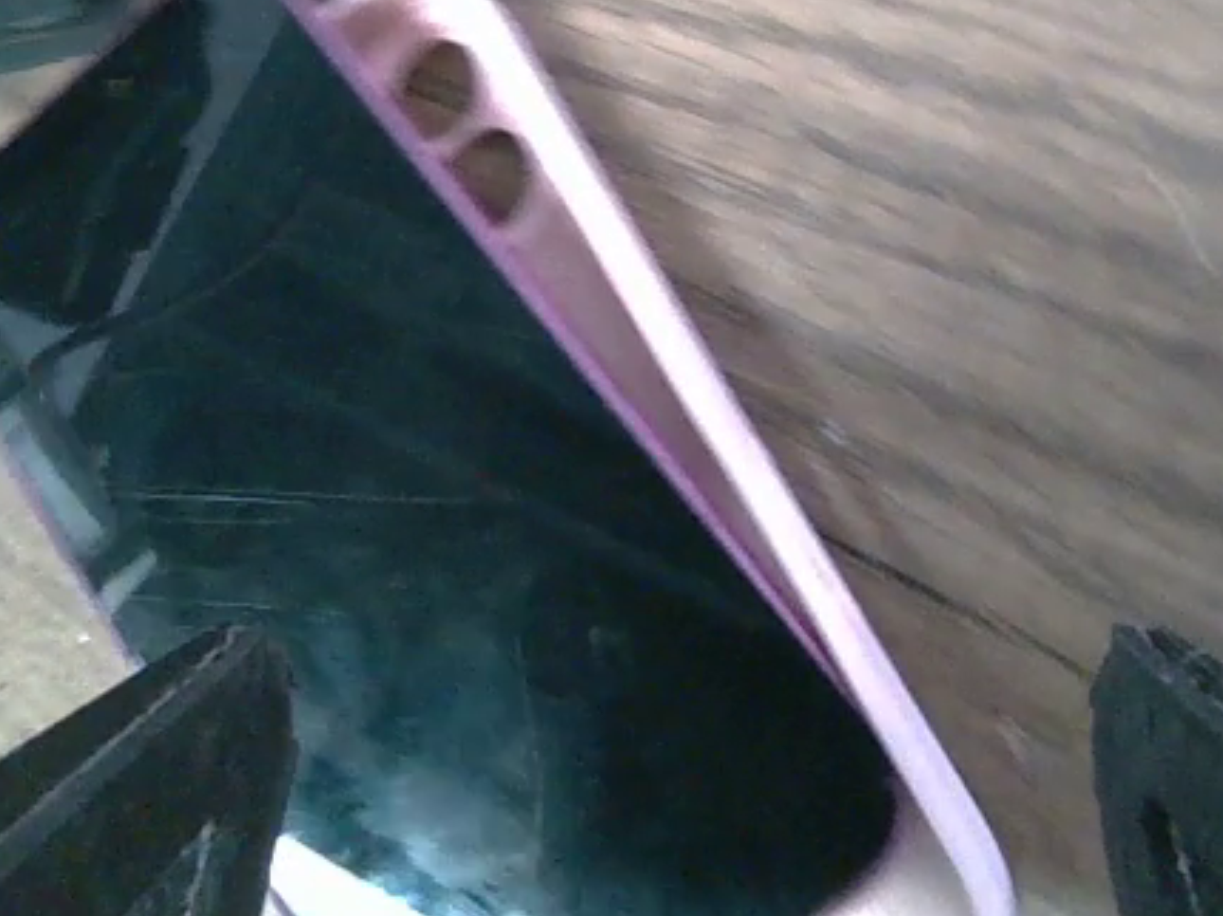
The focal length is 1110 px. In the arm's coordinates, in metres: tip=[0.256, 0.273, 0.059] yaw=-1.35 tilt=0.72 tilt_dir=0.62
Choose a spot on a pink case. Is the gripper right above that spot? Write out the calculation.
Pink case: at (928, 914)
Where the gripper would land: (779, 663)
Gap right in the image ≈ 0.014 m
Gap up in the image ≈ -0.029 m
Image right, in the arm's axes = (cos(yaw), sin(yaw)) = (cos(-1.35), sin(-1.35)) = (0.219, -0.976)
Image up, in the arm's axes = (-sin(yaw), cos(yaw)) = (0.976, 0.219)
Move = gap right · image right + gap up · image up = 0.014 · (0.219, -0.976) + (-0.029) · (0.976, 0.219) = (-0.025, -0.020) m
Goal = tip + move = (0.256, 0.273) + (-0.025, -0.020) = (0.231, 0.253) m
Length of the move = √((-0.025)² + (-0.020)²) = 0.032 m
Lined up (within 0.02 m)? 0.032 ≥ 0.02, so no
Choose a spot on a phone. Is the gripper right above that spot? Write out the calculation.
Phone: at (291, 396)
Where the gripper would land: (779, 663)
Gap right in the image ≈ -0.062 m
Gap up in the image ≈ 0.030 m
Image right, in the arm's axes = (cos(yaw), sin(yaw)) = (cos(-1.35), sin(-1.35)) = (0.219, -0.976)
Image up, in the arm's axes = (-sin(yaw), cos(yaw)) = (0.976, 0.219)
Move = gap right · image right + gap up · image up = -0.062 · (0.219, -0.976) + 0.030 · (0.976, 0.219) = (0.016, 0.067) m
Goal = tip + move = (0.256, 0.273) + (0.016, 0.067) = (0.272, 0.340) m
Length of the move = √(0.016² + 0.067²) = 0.069 m
Lined up (within 0.02 m)? 0.069 ≥ 0.02, so no
